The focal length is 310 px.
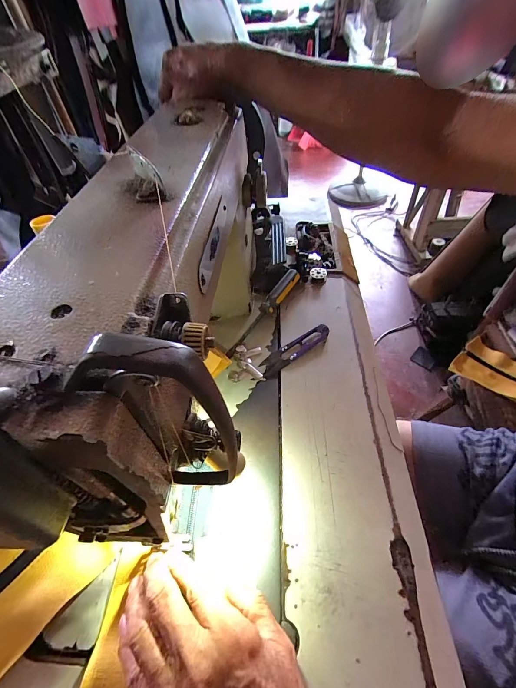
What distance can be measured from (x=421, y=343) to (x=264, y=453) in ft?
4.28

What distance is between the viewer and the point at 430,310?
1.30 m

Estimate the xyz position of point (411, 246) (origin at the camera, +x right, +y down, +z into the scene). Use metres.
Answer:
(0.908, -0.577, 1.844)

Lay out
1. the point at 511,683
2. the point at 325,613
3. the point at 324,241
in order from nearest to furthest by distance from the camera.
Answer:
the point at 325,613 → the point at 511,683 → the point at 324,241

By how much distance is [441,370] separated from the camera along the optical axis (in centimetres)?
125.6

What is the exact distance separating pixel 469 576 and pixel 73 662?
1.357 ft

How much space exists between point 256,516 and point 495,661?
0.28m

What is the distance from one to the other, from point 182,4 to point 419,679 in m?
1.24

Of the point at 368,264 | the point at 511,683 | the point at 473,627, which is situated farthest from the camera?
the point at 368,264

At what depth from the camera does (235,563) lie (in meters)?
0.24

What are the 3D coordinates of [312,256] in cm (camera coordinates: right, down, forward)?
(8.7, -14.0, 50.2)

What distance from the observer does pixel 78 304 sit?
0.396 feet

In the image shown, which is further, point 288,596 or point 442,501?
point 442,501

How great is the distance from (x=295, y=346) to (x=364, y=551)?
0.705ft

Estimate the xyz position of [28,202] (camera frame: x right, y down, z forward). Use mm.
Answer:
(-683, -422, 928)

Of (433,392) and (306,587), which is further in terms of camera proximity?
(433,392)

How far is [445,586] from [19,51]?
2.866ft

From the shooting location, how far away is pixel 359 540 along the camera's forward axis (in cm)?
24.9

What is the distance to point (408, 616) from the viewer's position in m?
0.22

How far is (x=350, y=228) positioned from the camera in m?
2.07

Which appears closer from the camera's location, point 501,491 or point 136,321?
point 136,321

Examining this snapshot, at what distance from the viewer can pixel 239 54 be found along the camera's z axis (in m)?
0.30

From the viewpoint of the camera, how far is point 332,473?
285 millimetres
